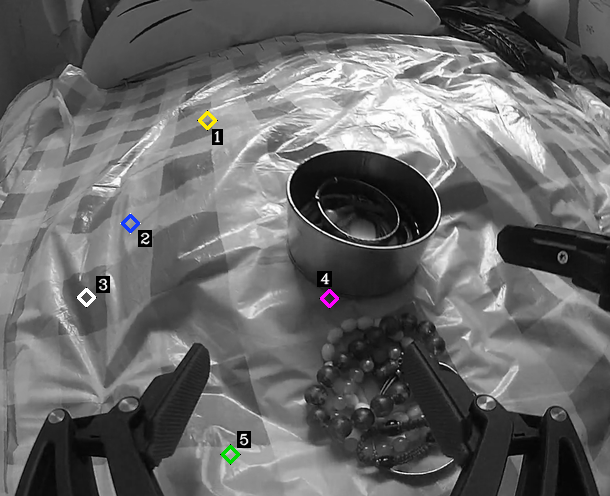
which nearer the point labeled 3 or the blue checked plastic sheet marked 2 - the point labeled 3
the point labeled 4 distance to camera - 170 mm
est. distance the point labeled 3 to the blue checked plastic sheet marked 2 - 75 mm
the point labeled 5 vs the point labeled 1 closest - the point labeled 5
